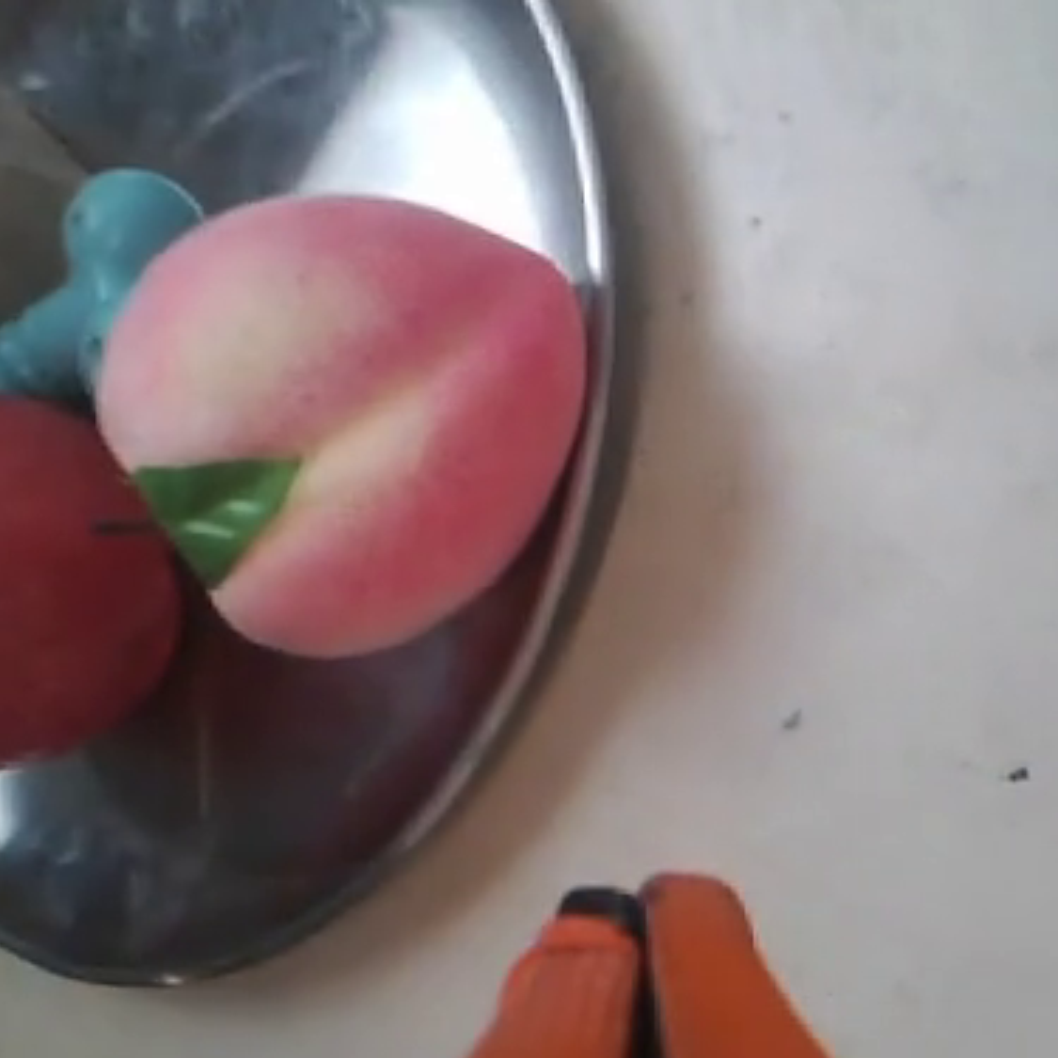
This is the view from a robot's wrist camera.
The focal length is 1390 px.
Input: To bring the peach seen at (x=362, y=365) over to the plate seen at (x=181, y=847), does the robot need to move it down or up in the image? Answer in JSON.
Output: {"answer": "down"}
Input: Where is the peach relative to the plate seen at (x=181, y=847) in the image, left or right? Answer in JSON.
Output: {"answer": "right"}
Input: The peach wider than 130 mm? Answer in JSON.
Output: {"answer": false}
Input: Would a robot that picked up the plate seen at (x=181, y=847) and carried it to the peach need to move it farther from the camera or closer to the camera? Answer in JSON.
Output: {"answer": "closer"}
